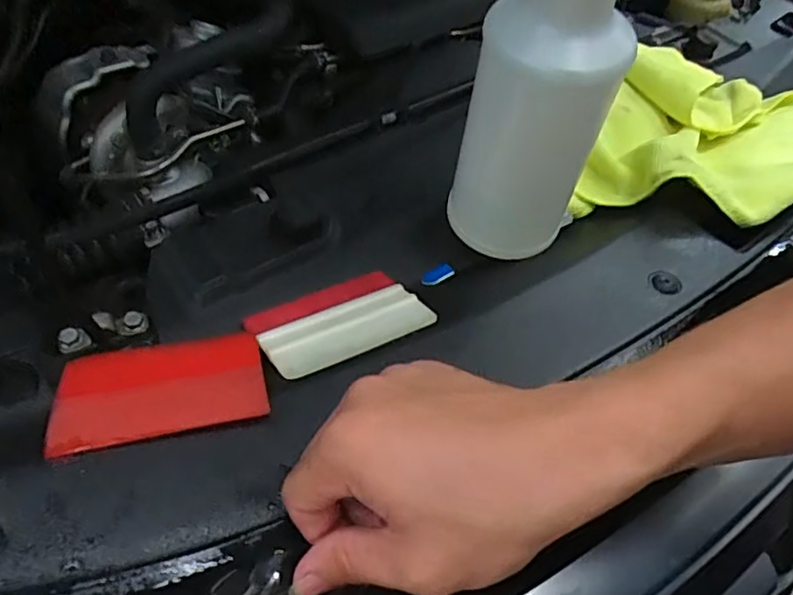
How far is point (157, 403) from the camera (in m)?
0.312
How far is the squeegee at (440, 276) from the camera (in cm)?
42.4
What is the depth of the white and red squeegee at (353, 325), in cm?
36.8
